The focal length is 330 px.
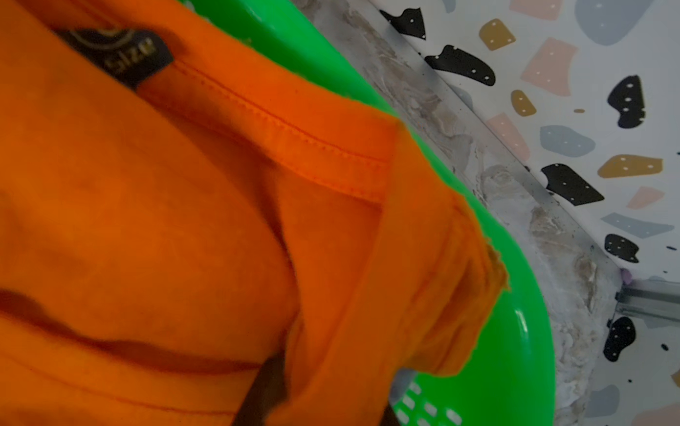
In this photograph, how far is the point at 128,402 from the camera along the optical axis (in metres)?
0.077

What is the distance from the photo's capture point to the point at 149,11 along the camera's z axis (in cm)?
7.3

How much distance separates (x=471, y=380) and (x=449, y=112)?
17.5cm

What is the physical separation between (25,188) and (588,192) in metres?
0.379

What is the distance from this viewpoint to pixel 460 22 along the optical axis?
9.12 inches

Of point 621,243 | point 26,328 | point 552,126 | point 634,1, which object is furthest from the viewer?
point 621,243

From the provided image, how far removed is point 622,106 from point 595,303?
0.183 m

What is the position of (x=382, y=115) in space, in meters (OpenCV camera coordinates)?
(0.011, -0.024, 0.086)

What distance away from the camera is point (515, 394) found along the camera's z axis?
149mm

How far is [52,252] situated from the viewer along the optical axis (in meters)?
0.059

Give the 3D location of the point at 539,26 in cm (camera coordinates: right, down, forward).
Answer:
(12.6, -11.1, 21.0)

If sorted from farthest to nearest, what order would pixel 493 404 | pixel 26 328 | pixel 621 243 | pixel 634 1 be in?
pixel 621 243, pixel 634 1, pixel 493 404, pixel 26 328

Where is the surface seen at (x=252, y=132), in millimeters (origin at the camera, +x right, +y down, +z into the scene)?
(-24, -20, 86)

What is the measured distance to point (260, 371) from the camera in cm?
8.8

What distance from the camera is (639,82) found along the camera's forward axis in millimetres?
211

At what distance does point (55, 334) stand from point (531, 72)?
0.941 feet

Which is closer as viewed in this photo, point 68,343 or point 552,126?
point 68,343

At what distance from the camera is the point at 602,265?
35.6cm

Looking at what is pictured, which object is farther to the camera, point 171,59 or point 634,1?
point 634,1

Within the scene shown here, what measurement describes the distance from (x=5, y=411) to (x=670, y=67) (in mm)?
316

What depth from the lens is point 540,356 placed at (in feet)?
0.487

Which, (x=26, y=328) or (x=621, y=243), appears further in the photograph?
(x=621, y=243)

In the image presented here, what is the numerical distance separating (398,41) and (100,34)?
232 mm
